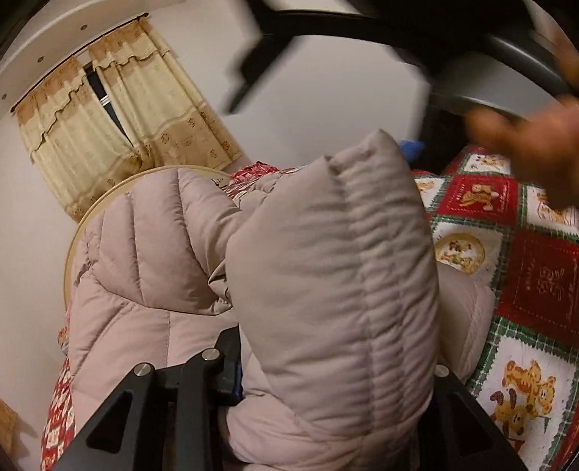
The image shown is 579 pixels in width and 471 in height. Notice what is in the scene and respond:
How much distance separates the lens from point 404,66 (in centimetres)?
83.1

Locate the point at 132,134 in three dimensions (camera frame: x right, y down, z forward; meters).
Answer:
(-1.093, -0.725, 1.268)

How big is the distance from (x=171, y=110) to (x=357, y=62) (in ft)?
4.290

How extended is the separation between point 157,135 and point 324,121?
47.41 inches

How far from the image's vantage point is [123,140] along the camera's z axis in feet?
4.106

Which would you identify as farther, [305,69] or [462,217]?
[305,69]

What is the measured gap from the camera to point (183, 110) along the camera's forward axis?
1.452 m

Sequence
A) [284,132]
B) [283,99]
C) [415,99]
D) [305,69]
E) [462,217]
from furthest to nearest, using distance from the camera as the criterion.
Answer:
1. [284,132]
2. [283,99]
3. [305,69]
4. [415,99]
5. [462,217]

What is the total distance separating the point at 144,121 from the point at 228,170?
78.8 cm

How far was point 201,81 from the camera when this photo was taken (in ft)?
4.940

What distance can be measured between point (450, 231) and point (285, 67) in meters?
1.606

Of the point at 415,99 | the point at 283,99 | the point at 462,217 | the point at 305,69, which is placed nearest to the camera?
the point at 462,217

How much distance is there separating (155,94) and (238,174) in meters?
0.947

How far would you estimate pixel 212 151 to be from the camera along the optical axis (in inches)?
63.95

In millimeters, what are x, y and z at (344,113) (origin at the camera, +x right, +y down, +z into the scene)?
(350, -785, 1337)

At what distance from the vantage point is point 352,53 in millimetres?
951

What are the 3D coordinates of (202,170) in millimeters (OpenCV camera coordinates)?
(-630, -478, 1588)

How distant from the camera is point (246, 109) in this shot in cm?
174.7

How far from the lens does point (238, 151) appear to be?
1.719 m

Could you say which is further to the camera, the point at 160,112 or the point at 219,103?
the point at 219,103

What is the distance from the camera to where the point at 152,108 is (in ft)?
4.379

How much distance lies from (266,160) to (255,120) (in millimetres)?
365
